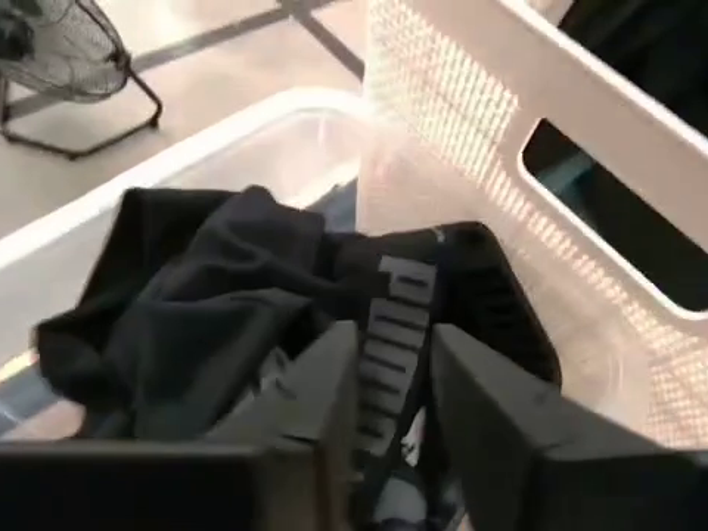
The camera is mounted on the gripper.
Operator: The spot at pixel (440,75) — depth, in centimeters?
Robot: 19.1
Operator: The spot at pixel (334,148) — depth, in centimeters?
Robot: 23.5
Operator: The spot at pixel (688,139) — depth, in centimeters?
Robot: 12.9
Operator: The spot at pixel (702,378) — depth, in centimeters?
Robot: 16.7
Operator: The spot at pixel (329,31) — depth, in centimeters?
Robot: 182.8
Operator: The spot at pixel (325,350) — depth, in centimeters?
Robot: 8.8
